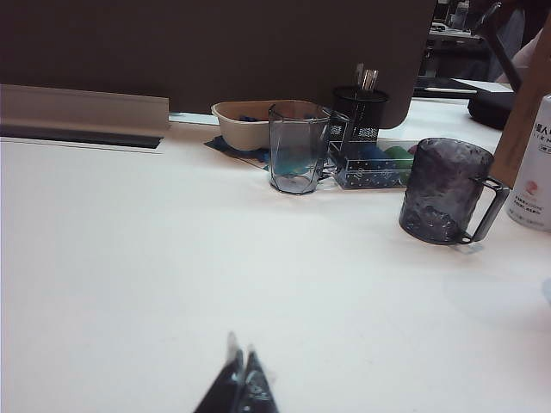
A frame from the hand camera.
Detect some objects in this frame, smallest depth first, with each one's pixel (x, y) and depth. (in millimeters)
dark gray plastic mug: [448, 177], 394 mm
clear glass mug: [299, 131], 464 mm
beige plastic bowl: [242, 136], 563 mm
black mesh pen holder: [364, 109], 583 mm
black monitor: [197, 55], 643 mm

